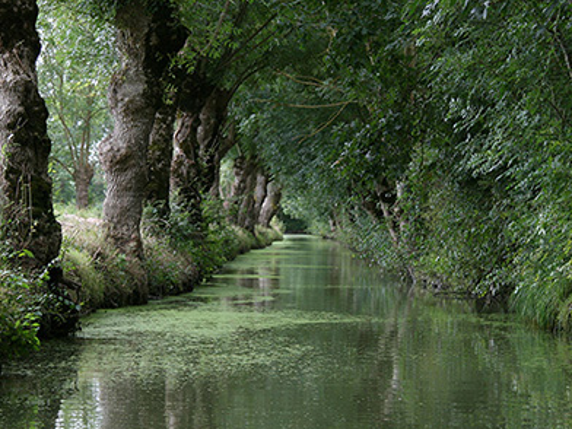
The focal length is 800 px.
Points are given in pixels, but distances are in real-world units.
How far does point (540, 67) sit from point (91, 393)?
4.88 metres

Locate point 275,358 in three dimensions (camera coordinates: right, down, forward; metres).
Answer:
(-0.09, 1.20, 6.68)

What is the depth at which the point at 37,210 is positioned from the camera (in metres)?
7.34

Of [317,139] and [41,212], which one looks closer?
[41,212]

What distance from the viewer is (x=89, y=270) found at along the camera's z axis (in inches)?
375

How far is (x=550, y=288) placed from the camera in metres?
8.86

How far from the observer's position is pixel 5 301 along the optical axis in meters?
5.43

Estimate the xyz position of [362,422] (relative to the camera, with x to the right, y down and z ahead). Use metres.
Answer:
(0.43, 1.18, 4.54)

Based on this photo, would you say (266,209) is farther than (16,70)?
Yes

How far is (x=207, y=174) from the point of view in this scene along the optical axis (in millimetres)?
19643

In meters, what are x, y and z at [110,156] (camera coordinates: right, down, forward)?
(-2.57, -0.84, 11.53)

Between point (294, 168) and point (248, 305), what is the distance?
11.1 meters

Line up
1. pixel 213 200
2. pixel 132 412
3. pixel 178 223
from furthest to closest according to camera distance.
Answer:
pixel 213 200
pixel 178 223
pixel 132 412

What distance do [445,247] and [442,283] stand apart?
4.37 feet

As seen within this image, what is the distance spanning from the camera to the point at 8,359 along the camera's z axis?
235 inches

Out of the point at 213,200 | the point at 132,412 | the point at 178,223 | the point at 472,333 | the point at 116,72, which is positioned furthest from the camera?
the point at 213,200

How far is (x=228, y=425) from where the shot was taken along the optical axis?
4402mm

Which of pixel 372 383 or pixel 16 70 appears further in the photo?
pixel 16 70

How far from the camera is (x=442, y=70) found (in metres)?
8.77

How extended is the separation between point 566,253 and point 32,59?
211 inches

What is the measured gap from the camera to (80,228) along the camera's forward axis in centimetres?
1125

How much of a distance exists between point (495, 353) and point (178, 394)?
10.9 ft

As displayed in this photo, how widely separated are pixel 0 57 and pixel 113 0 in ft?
13.7
